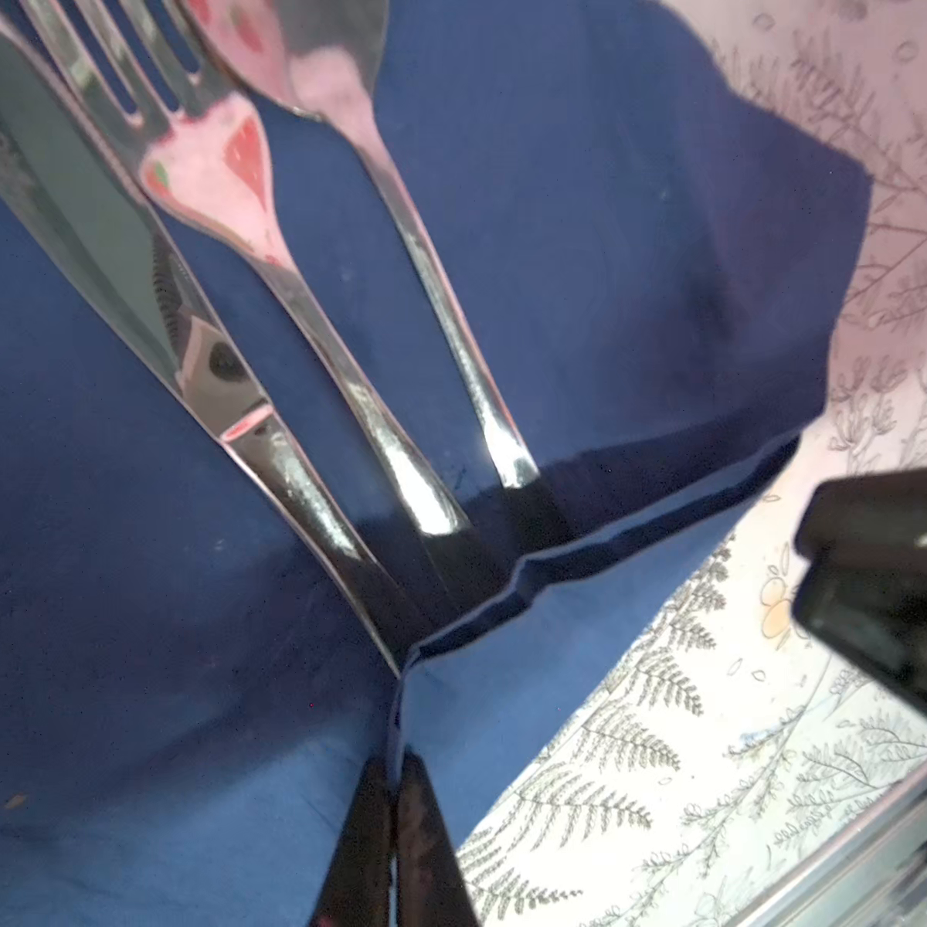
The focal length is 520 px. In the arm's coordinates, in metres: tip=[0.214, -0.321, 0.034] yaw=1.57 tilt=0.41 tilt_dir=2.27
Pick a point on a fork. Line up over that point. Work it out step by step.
Fork: at (195, 149)
Spot straight below the gripper: (360, 712)
Gap right in the picture ≈ -0.027 m
Gap up in the picture ≈ 0.101 m
Picture right, in the arm's axes = (cos(yaw), sin(yaw)) = (cos(1.57), sin(1.57)) = (0.001, 1.000)
Picture up, in the arm's axes = (-sin(yaw), cos(yaw)) = (-1.000, 0.001)
Move = gap right × picture right + gap up × picture up = -0.027 × (0.001, 1.000) + 0.101 × (-1.000, 0.001) = (-0.101, -0.027) m
Target = tip + move = (0.214, -0.321) + (-0.101, -0.027) = (0.113, -0.348) m
Length of the move = √((-0.101)² + (-0.027)²) = 0.105 m
Lined up to begin with (within 0.02 m)? 0.105 ≥ 0.02, so no
